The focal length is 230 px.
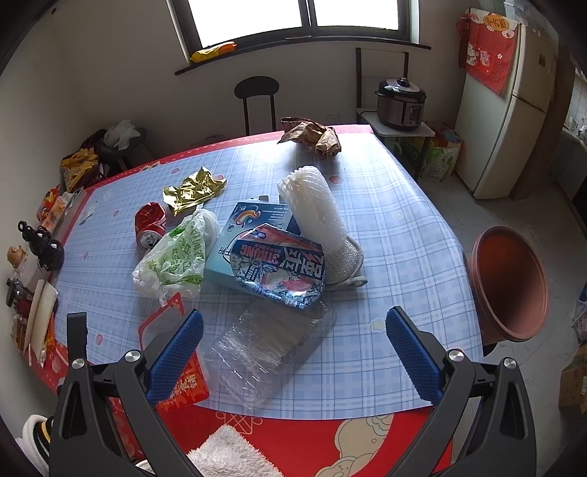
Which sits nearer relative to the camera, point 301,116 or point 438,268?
point 438,268

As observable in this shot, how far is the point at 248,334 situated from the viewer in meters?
0.277

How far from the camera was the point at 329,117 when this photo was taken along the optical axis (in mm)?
1337

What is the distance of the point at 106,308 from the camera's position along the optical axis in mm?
350

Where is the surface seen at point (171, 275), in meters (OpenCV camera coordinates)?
(-0.169, 0.044, 0.282)

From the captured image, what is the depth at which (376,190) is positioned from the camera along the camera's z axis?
1.348ft

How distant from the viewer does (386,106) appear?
987 millimetres

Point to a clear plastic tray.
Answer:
[264,348]

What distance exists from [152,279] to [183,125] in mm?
1313

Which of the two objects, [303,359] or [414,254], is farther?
[414,254]

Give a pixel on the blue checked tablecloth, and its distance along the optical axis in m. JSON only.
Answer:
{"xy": [385, 228], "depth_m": 0.359}

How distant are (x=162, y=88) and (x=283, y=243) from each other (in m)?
1.369

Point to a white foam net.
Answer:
(312,205)

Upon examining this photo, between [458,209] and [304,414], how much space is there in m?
1.573

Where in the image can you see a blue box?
(253, 224)

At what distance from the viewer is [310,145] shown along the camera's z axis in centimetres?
47.0

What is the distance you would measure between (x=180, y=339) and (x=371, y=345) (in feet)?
0.829

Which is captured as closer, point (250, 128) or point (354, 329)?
point (354, 329)

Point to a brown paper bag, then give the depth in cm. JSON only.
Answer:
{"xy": [312, 137], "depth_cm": 45.9}

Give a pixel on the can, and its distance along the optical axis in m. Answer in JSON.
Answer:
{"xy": [150, 224], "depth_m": 0.421}

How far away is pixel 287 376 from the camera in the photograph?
0.259 m

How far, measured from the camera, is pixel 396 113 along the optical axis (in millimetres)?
965

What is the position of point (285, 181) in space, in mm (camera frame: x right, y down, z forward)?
(-8, -83, 295)
